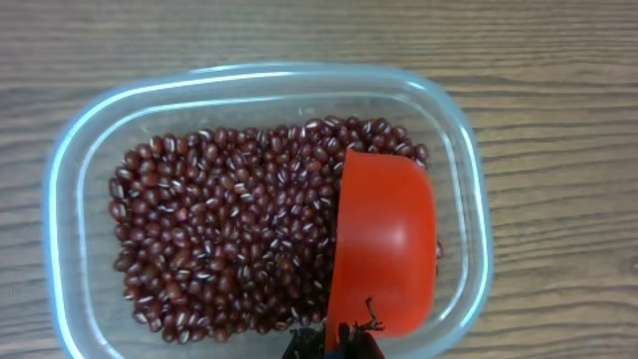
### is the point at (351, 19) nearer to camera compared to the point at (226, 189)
No

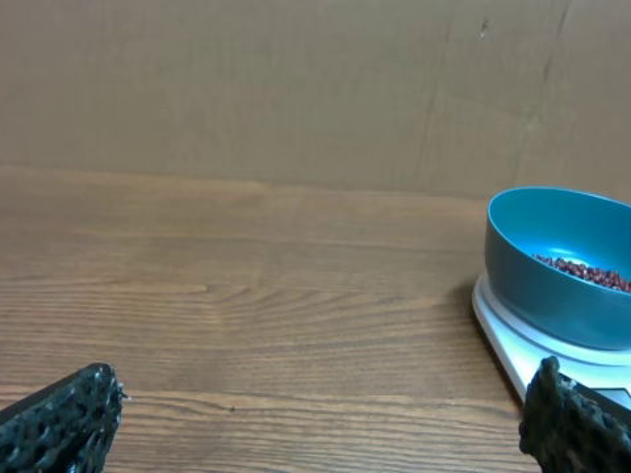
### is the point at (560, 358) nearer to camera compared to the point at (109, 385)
No

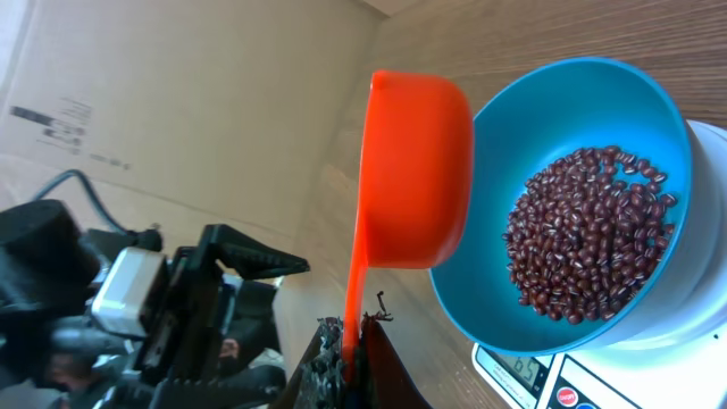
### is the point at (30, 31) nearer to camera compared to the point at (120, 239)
No

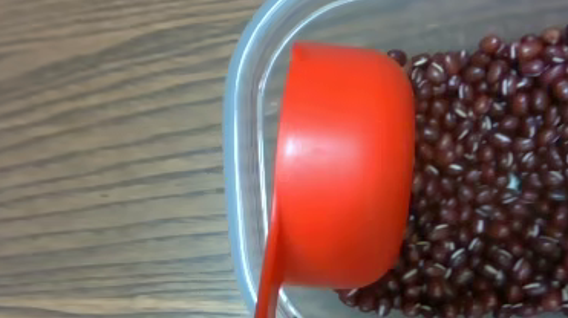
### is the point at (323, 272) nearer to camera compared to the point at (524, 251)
Yes

